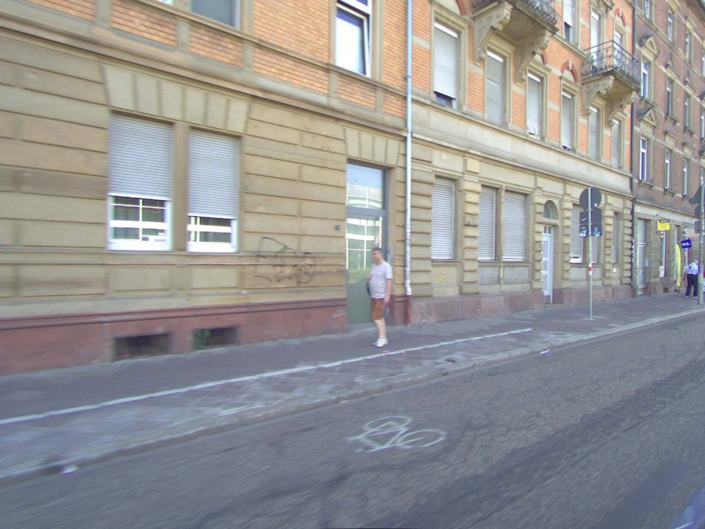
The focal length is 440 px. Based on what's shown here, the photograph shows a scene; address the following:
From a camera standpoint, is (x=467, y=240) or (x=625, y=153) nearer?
(x=467, y=240)

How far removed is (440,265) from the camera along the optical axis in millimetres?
10463

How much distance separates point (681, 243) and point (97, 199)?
1014 inches

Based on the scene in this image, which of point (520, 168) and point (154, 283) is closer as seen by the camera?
point (154, 283)

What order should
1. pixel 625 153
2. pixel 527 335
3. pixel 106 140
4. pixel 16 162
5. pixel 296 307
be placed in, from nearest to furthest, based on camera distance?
pixel 16 162 → pixel 106 140 → pixel 296 307 → pixel 527 335 → pixel 625 153

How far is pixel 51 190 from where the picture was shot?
576cm

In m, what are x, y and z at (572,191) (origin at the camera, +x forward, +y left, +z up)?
(14.14, -7.27, 2.33)

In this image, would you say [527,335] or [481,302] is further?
[481,302]

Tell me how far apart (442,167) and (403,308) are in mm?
3400

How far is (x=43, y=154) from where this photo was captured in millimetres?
5704

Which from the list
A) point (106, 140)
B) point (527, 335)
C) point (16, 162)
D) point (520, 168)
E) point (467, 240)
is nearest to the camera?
point (16, 162)

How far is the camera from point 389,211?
9526mm

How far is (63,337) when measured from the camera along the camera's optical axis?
583cm

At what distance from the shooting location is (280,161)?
7731 millimetres

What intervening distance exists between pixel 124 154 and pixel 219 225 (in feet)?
6.18

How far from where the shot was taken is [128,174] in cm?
645

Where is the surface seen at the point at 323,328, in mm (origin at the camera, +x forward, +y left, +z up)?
(8236, 545, -1151)

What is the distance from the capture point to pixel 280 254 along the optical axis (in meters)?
7.70

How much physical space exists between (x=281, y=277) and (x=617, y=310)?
1069 cm

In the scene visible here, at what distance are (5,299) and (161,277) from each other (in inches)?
69.4

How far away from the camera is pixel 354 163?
9.12m

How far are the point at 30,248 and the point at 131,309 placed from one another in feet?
4.57

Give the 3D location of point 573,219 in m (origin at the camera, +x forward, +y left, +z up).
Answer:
(14.53, -7.50, 1.47)
